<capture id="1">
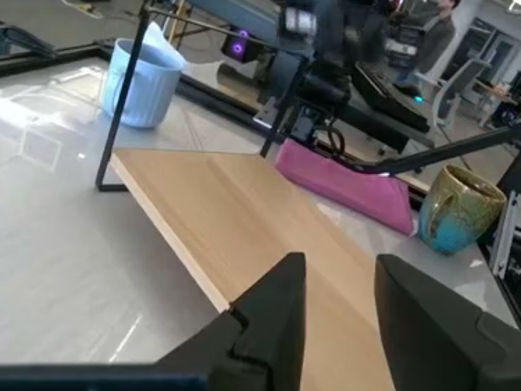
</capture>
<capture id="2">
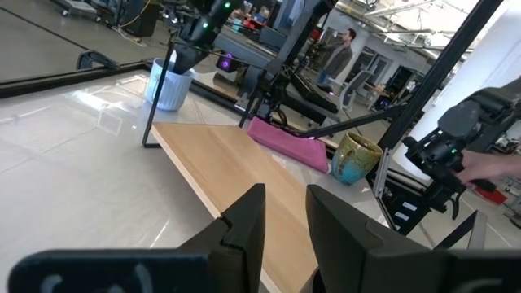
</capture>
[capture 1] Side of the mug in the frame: right.
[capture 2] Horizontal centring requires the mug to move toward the left.
